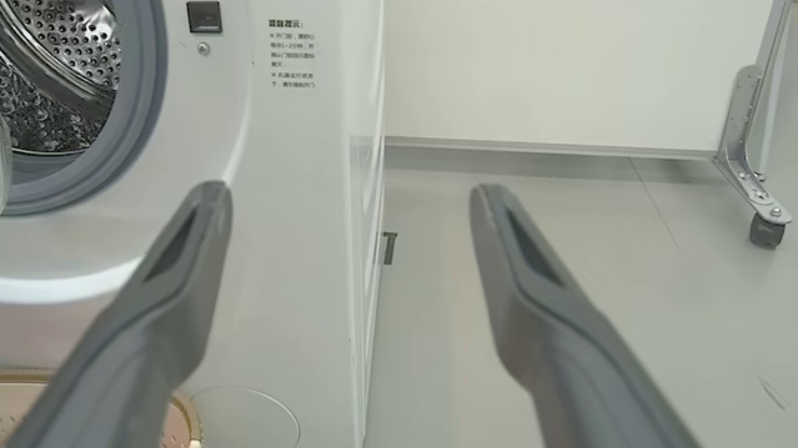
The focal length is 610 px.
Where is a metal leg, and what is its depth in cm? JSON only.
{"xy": [768, 224], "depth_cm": 85.0}
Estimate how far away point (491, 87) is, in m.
0.980
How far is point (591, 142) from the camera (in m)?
1.005
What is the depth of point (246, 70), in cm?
38.5
